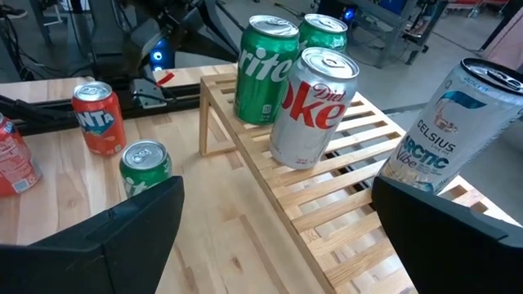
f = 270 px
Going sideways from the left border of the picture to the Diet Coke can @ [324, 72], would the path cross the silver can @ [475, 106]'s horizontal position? No
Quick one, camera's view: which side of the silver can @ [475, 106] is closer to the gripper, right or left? Left
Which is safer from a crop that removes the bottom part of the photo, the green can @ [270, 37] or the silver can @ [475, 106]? The green can
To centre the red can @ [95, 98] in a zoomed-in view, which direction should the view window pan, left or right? Left
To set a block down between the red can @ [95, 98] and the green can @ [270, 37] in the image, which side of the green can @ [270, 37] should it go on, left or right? Left
